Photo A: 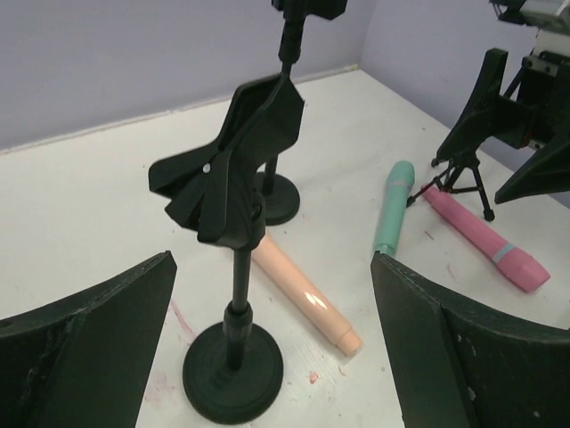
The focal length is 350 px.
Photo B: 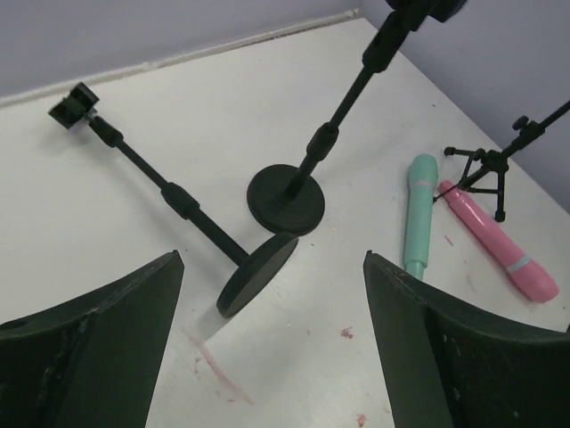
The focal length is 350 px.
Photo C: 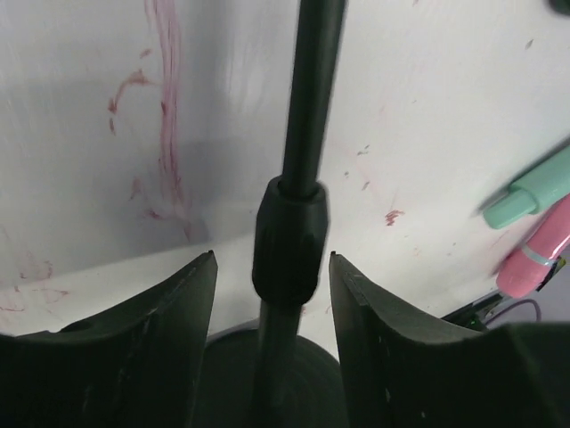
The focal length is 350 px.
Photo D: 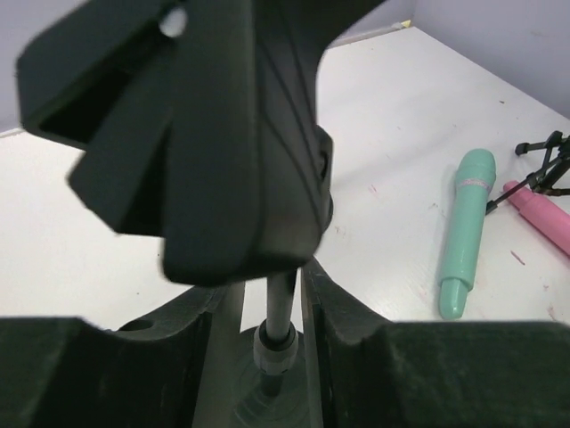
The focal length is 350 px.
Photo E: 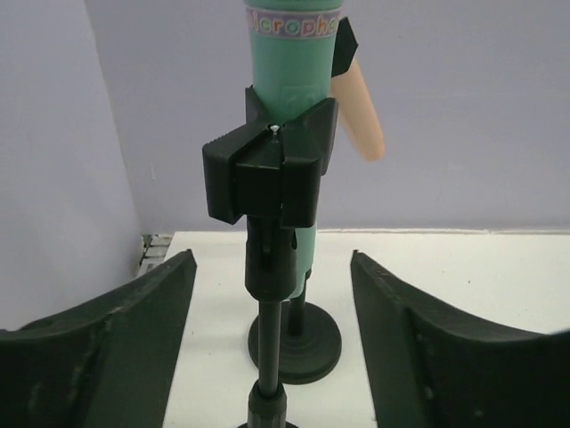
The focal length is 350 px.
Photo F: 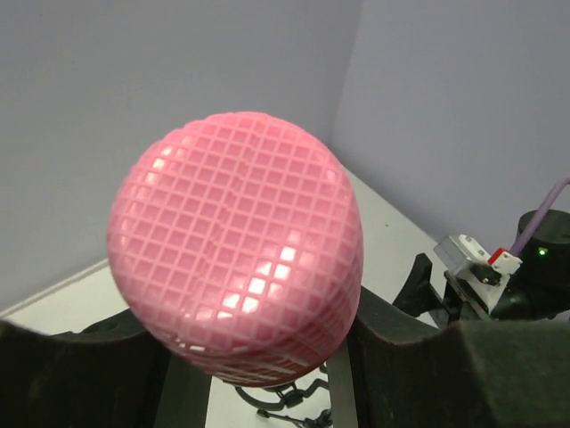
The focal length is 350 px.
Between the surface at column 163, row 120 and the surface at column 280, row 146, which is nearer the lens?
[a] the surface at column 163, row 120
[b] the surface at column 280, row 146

b

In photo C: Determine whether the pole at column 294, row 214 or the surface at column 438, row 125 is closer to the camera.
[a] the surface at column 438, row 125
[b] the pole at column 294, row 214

b

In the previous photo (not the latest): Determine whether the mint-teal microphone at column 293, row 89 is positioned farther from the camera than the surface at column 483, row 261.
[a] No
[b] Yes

a

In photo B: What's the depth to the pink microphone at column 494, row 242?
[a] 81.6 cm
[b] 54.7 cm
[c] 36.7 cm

b

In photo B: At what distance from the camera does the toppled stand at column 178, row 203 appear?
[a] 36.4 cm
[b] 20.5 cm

a

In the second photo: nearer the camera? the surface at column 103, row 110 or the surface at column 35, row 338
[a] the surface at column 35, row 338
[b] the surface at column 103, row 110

a

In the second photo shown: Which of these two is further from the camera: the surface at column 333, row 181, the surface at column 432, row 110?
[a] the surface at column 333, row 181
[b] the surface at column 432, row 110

b

